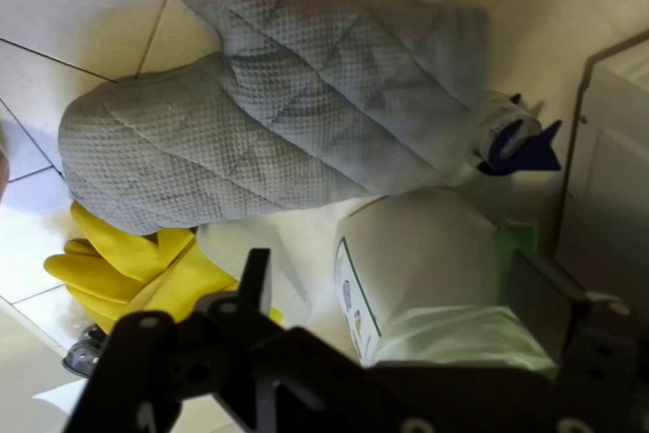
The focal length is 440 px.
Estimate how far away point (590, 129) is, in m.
0.423
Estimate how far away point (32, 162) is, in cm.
31.7
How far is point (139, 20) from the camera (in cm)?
27.7
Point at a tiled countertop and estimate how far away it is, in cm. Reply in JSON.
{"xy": [80, 42], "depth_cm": 27.5}
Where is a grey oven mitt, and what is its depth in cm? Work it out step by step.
Pixel: (254, 138)
Endpoints: (59, 133), (485, 68)
Size in pixels = √((485 - 59)² + (133 - 68)²) = 431 px
Physical size ≈ 30.8 cm
Depth = focal length · physical size / size in pixels = 440 · 30.8 / 431 = 31.4 cm
